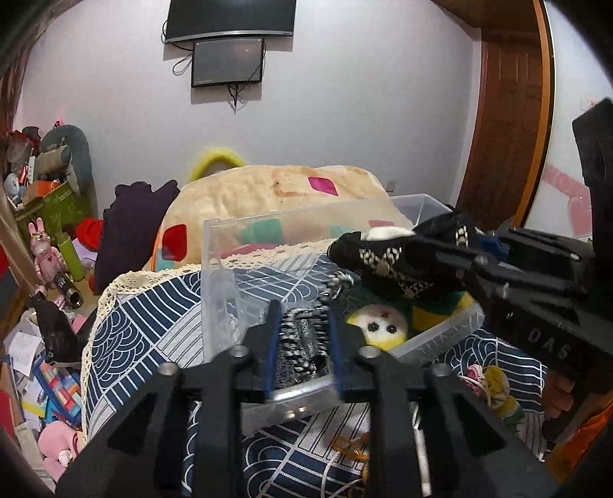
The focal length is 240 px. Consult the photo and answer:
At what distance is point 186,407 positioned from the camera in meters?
0.062

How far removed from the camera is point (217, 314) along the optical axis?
0.127m

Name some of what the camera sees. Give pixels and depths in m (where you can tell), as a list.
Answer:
- beige blanket [276, 192]: 0.629 m
- wooden door [506, 115]
- clear plastic bin [215, 245]
- chain [306, 314]
- bedspread [145, 314]: 0.192 m
- black-and-white braided band [303, 337]

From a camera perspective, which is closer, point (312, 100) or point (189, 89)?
point (189, 89)

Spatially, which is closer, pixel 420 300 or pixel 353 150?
pixel 420 300

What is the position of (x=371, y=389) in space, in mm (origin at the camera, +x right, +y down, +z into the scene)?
(21, 46, 65)

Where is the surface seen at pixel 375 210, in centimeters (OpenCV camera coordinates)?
(7.6, -4.1, 25.1)

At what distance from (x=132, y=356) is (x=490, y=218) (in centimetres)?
234.1

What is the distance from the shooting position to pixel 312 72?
3.721 ft

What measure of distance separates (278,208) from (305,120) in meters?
1.008

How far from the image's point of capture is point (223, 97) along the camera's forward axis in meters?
1.086

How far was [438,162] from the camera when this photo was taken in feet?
5.861

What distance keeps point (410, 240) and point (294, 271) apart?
14.9 cm

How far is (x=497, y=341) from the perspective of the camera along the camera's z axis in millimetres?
163

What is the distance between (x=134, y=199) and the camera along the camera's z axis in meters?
0.548

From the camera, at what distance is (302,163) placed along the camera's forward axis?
57.88 inches

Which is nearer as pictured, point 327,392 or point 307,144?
point 327,392

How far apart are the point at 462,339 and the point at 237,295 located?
0.722ft
